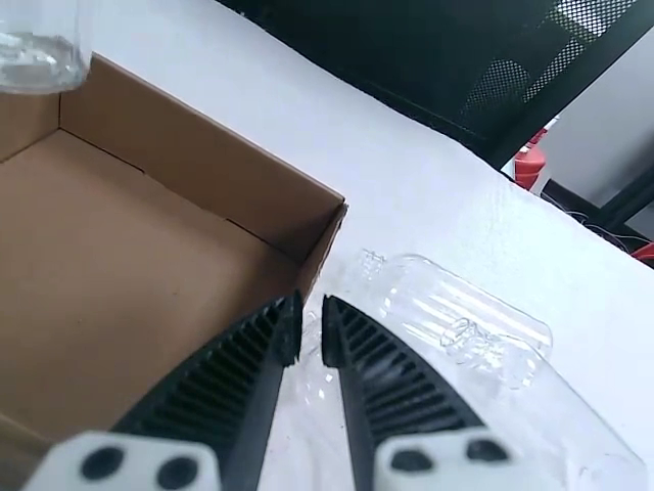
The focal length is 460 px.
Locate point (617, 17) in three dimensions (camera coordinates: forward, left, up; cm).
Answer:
(44.8, -27.3, 22.2)

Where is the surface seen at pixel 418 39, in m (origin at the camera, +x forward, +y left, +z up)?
(0.530, -0.093, 0.237)

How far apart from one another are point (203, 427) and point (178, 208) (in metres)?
0.184

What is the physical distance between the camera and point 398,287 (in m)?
0.294

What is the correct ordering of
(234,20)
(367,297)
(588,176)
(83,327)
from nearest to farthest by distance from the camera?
(83,327)
(367,297)
(234,20)
(588,176)

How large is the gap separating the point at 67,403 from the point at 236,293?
0.283ft

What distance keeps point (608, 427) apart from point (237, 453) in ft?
0.985

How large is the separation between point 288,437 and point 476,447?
14.5cm

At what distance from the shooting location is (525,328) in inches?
12.62

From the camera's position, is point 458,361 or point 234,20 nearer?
point 458,361

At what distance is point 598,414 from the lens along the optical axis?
30.1 cm

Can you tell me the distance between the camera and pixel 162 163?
9.64 inches

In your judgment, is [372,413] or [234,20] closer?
[372,413]

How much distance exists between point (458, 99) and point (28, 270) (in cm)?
50.2

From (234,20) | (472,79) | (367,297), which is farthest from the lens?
(472,79)

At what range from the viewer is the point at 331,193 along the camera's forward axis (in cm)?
23.0

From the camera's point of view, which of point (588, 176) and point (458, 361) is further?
point (588, 176)

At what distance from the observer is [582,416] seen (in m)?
0.295

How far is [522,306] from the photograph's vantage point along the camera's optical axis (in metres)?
0.334

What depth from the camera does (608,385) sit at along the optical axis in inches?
12.68

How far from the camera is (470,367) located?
0.281 m

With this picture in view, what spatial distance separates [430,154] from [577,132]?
6.698 feet

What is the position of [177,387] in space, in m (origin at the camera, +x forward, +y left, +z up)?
(0.096, 0.033, -0.029)
